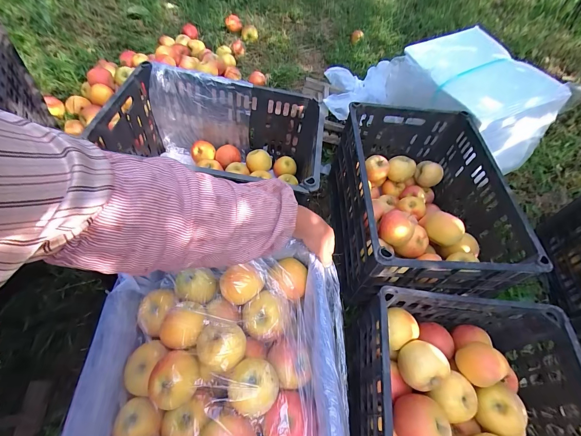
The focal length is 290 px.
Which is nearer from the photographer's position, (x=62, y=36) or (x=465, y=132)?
(x=465, y=132)

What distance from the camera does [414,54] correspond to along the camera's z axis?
0.889 meters

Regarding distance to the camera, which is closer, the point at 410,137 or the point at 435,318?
the point at 435,318

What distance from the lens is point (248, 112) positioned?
0.820m

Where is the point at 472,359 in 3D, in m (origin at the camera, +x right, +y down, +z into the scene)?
(0.336, 0.261, 0.526)

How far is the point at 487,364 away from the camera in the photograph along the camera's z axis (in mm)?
511

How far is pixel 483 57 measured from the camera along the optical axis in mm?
880

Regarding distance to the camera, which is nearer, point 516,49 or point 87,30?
point 87,30

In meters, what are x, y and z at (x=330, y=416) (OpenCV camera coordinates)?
(0.054, 0.268, 0.385)

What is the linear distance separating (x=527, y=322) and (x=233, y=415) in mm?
570

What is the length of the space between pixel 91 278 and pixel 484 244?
97.9cm

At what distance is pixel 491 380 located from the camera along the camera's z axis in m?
0.505

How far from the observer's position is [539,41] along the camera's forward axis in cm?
146.7

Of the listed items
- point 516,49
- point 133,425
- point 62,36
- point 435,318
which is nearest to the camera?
point 133,425

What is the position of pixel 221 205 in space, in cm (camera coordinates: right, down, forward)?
(-7.6, -1.3, 31.3)

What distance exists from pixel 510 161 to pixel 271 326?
909 mm

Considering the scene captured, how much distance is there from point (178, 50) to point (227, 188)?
1.140 m

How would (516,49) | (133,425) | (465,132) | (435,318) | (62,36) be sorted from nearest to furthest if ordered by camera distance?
(133,425) → (435,318) → (465,132) → (62,36) → (516,49)

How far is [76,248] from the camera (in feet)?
0.720

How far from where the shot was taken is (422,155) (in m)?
0.937

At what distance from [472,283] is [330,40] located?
1366mm

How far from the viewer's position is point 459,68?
0.884 meters

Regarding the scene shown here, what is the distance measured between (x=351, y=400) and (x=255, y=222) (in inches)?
18.88
